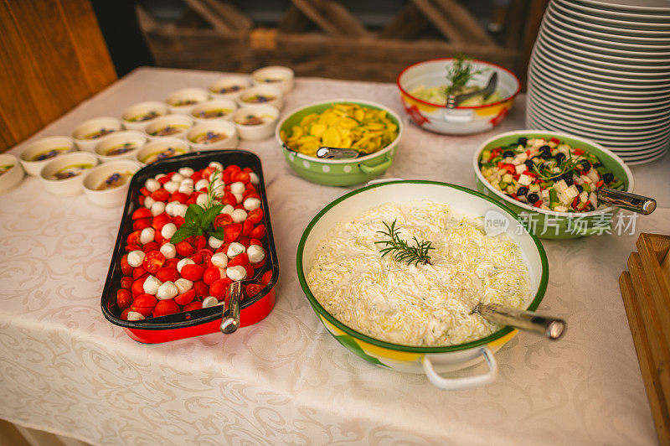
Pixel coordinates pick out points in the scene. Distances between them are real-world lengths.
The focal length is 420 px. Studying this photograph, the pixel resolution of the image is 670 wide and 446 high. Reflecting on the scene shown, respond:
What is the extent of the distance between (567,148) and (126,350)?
116 centimetres

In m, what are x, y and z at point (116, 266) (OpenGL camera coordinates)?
(-0.47, -0.09, -0.89)

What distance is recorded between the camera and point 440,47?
3158 mm

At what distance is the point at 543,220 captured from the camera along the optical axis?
3.06 ft

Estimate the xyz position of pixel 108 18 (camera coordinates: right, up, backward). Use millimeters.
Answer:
(-978, 880, -1795)

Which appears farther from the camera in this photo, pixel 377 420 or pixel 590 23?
pixel 590 23

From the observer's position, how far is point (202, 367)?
799 millimetres

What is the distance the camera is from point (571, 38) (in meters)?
1.09

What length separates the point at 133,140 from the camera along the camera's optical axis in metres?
1.44

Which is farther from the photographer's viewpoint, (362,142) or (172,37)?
(172,37)

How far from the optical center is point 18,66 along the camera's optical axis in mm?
1435

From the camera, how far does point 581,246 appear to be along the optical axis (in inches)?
39.4

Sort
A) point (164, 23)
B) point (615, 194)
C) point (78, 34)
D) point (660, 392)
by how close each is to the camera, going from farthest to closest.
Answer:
point (164, 23), point (78, 34), point (615, 194), point (660, 392)

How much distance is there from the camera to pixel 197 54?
3.65 m

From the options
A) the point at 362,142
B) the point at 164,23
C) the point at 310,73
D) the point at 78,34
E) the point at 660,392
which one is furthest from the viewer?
the point at 164,23

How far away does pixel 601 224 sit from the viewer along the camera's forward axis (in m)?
0.91

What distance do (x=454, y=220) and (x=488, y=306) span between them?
0.97 feet

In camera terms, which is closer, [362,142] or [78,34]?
[362,142]

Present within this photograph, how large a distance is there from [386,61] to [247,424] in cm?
300

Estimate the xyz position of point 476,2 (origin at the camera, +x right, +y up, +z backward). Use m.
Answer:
(1.19, 1.85, -3.49)

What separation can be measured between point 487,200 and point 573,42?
0.53 meters

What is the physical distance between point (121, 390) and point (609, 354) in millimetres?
1004

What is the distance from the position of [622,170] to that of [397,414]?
816 millimetres
